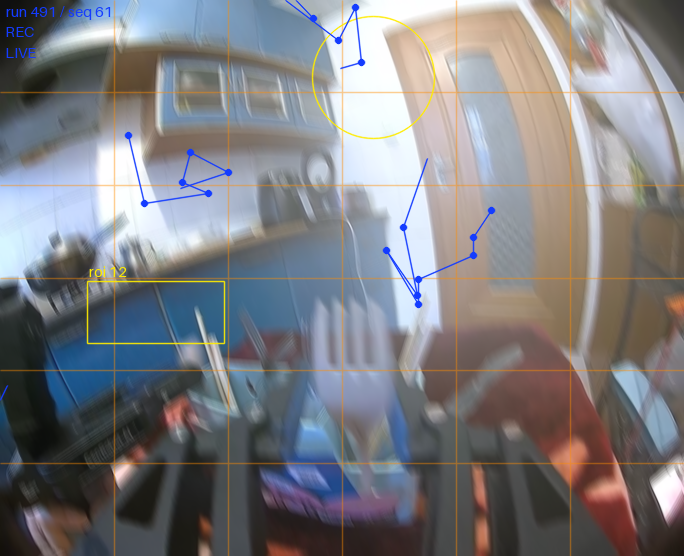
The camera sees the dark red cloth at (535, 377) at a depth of 24.8 centimeters.
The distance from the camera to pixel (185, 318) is 65.6 centimeters.
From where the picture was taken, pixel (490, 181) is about 103.7 centimeters away.
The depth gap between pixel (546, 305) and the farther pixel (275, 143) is 21.2 centimeters.
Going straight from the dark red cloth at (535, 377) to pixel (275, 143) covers 153.4 centimeters.
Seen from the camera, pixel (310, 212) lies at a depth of 114.5 centimeters.
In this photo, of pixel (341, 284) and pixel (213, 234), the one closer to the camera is pixel (213, 234).
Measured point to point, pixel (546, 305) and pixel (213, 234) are 164.3 centimeters apart.
